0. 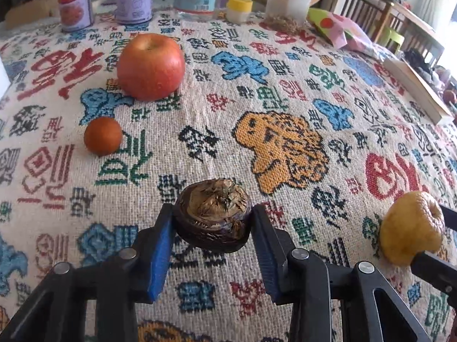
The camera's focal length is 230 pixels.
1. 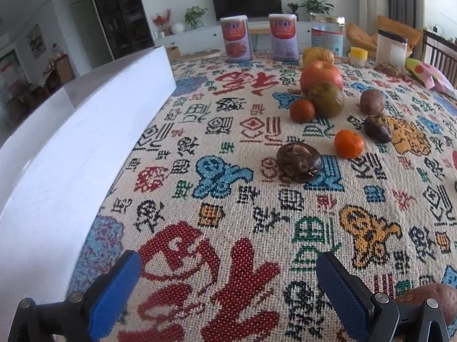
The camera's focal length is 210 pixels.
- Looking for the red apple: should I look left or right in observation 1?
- Right
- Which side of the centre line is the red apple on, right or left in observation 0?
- Left
